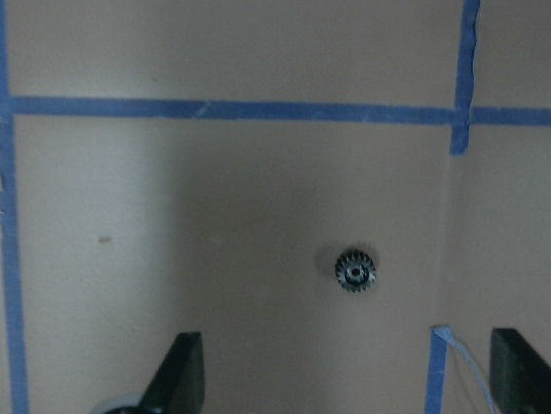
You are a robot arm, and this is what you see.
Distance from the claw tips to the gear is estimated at 0.085 m.
